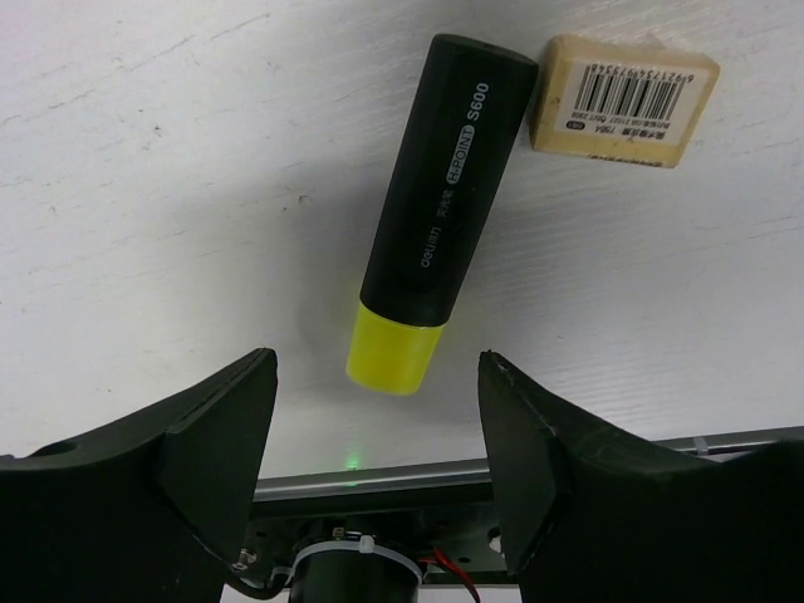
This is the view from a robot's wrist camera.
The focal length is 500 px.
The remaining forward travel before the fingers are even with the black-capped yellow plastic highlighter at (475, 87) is 21 millimeters.
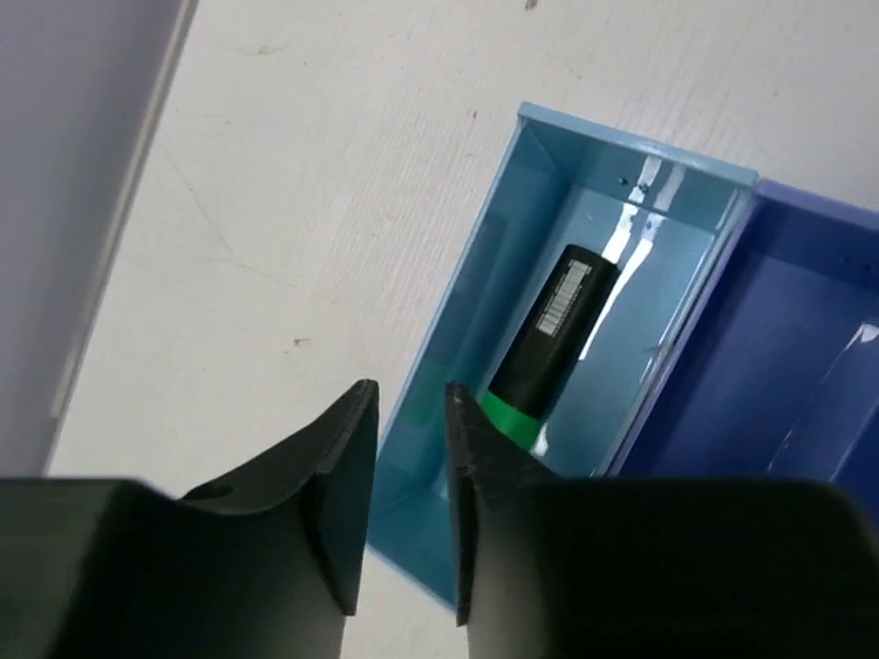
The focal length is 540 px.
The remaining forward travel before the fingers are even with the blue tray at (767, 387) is 34 millimeters.
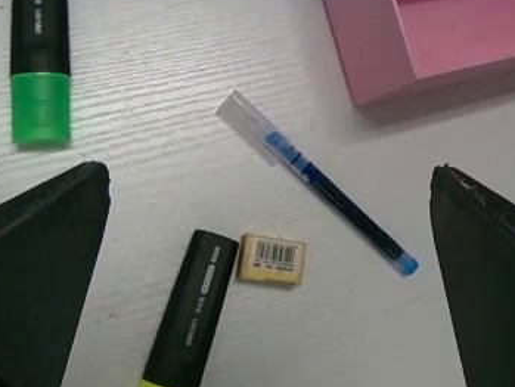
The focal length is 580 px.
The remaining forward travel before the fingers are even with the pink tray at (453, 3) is 207 millimeters.
